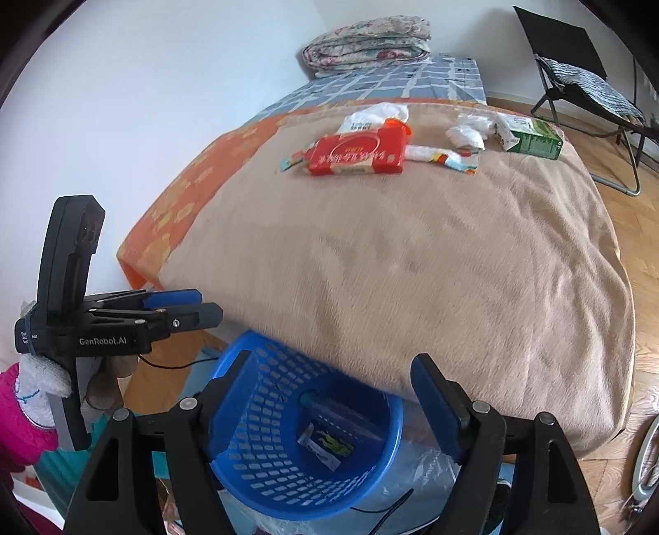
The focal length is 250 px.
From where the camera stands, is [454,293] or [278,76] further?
[278,76]

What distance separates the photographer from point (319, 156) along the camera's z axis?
13.49 inches

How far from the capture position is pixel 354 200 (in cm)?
30.0

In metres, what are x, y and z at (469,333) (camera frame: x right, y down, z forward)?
(0.112, 0.038, 0.184)

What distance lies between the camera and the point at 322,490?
0.887ft

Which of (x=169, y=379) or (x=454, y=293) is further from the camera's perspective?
(x=169, y=379)

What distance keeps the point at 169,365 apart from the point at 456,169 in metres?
0.920

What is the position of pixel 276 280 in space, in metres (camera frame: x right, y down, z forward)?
(-0.060, -0.007, 0.274)

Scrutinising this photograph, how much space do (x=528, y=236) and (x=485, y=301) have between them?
0.322ft

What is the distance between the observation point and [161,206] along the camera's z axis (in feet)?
2.085

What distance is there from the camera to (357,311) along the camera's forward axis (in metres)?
0.224

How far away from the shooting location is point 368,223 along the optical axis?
0.890ft

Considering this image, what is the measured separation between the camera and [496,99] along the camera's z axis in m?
1.084

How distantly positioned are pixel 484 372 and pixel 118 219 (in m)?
1.019

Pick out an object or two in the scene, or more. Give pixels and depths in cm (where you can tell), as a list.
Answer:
- teal cap [307, 398]: 47.1 cm
- colourful strip wrapper [447, 159]: 28.5 cm
- overhanging beige blanket [412, 268]: 22.8 cm
- green carton [531, 138]
- white bag [373, 115]: 36.5 cm
- red packet [356, 154]: 31.5 cm

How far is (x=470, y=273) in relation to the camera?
8.15 inches

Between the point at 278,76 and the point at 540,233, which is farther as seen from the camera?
the point at 278,76

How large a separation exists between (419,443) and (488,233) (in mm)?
374
